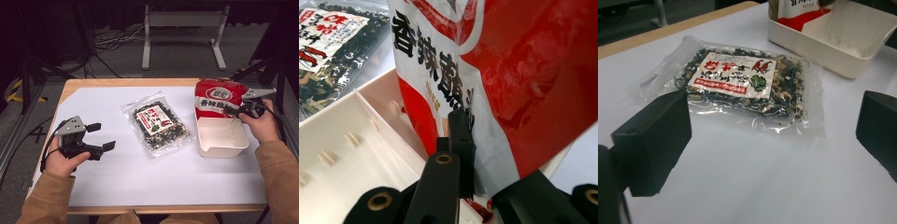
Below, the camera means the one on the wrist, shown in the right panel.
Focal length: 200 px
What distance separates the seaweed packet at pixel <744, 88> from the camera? 30.0 centimeters
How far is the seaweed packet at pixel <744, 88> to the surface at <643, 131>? 24.1 centimeters
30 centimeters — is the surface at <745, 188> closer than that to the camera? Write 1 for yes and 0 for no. 1
